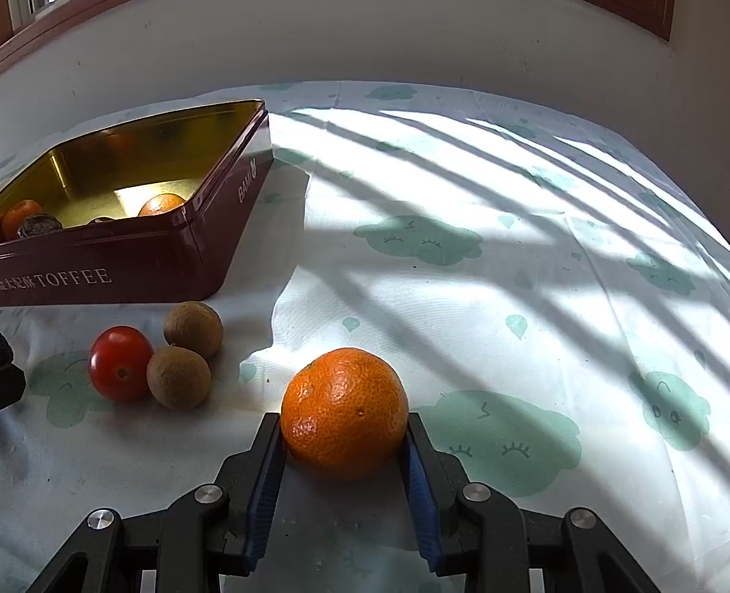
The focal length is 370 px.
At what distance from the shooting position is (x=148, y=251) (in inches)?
5.70

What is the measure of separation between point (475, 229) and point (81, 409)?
232mm

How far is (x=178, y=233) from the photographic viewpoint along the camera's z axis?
14.2cm

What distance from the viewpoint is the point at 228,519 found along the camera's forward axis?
65mm

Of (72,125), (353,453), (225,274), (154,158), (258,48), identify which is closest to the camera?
(353,453)

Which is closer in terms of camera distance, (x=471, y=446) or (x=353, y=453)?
(x=353, y=453)

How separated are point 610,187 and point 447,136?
171mm

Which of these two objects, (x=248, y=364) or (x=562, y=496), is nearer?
(x=562, y=496)

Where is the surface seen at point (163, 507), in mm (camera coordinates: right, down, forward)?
(-70, 72, 99)

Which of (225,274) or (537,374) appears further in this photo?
(225,274)

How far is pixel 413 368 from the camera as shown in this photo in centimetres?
14.6

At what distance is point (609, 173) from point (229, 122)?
381mm

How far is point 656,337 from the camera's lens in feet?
0.532

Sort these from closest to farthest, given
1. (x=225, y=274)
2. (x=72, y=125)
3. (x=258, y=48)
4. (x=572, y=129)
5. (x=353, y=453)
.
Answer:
(x=353, y=453), (x=225, y=274), (x=572, y=129), (x=258, y=48), (x=72, y=125)

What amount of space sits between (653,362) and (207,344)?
219 mm

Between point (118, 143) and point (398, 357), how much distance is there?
0.317 m

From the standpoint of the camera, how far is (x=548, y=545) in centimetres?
6.0

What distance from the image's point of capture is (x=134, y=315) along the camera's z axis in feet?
0.526

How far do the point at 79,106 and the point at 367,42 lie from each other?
0.624 meters

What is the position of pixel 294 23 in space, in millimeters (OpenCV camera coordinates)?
(-109, -469, 492)

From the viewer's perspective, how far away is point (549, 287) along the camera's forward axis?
184 millimetres

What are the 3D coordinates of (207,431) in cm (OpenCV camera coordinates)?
(-5.9, 5.0, 12.2)

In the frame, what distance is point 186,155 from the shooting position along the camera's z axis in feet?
0.936
